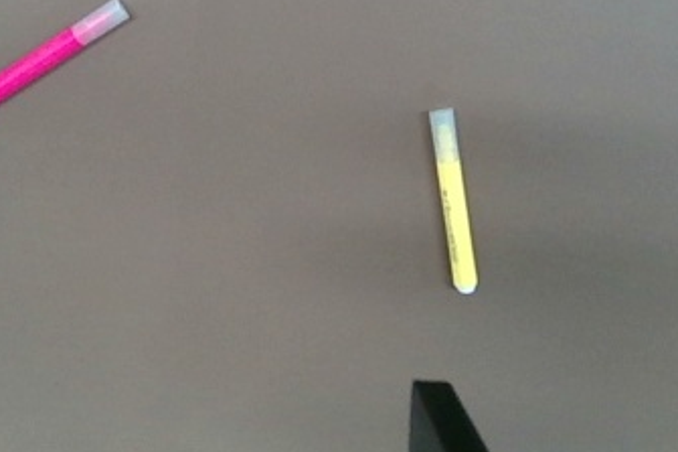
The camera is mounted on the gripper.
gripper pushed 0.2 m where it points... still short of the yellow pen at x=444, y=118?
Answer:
yes
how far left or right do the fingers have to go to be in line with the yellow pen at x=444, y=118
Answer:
right: 15.1 cm
